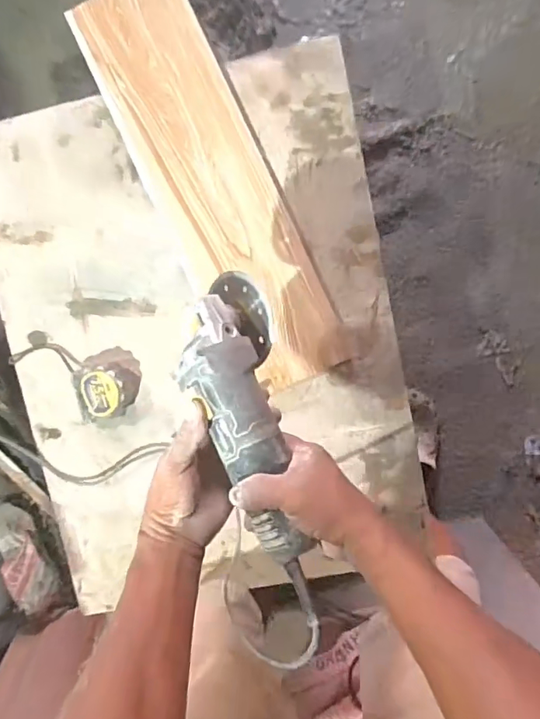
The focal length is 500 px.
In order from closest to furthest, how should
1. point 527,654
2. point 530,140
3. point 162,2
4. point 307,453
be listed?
point 527,654 < point 307,453 < point 162,2 < point 530,140

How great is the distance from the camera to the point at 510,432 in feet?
3.765

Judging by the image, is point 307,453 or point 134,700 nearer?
point 134,700

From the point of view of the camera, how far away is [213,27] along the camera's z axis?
992mm

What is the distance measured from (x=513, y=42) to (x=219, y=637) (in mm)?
1243

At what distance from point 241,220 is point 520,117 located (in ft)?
2.445

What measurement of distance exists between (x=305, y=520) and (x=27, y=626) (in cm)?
110.8

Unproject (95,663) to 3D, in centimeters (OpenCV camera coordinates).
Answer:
(-12.6, 21.9, 36.1)

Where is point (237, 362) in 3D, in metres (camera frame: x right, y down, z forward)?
(-0.030, 0.003, 0.457)

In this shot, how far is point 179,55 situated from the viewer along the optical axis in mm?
692

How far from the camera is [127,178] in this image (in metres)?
0.724

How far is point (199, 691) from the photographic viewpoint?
0.596 metres

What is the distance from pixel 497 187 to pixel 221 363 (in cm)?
92.0

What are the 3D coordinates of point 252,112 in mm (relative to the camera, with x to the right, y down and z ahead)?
(-26, -358, 711)

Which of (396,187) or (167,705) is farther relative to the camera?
(396,187)

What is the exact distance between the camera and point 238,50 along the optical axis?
1005 millimetres

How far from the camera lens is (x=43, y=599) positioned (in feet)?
3.976

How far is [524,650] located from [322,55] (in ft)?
2.359

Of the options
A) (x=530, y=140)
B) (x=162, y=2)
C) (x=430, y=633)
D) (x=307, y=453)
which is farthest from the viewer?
(x=530, y=140)

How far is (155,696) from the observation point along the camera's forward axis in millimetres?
355

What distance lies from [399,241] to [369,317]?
1.431ft

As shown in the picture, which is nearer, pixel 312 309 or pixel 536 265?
pixel 312 309

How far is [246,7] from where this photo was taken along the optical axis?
0.991 m
